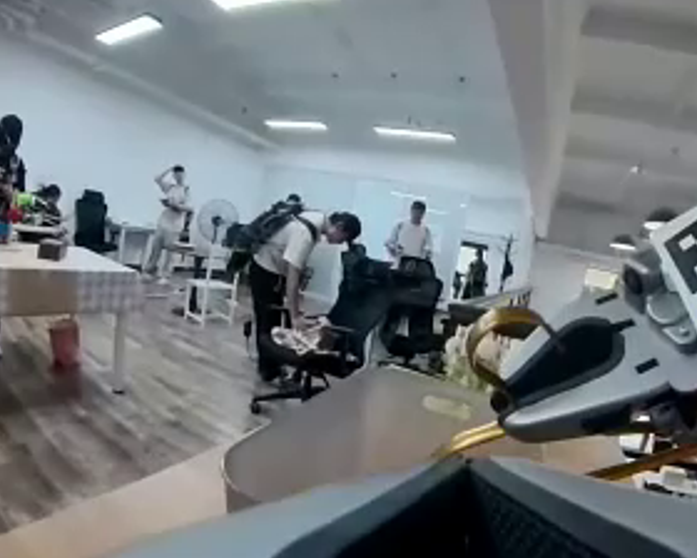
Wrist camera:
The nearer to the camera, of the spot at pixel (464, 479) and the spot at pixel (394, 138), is the spot at pixel (464, 479).
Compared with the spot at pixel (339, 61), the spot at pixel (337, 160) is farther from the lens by 112.5 cm.
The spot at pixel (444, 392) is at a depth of 53.2 cm.
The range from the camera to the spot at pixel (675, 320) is 14.8 cm.
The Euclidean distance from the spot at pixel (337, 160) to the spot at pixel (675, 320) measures 604.0 cm.
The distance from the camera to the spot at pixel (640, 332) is 17.0 cm.
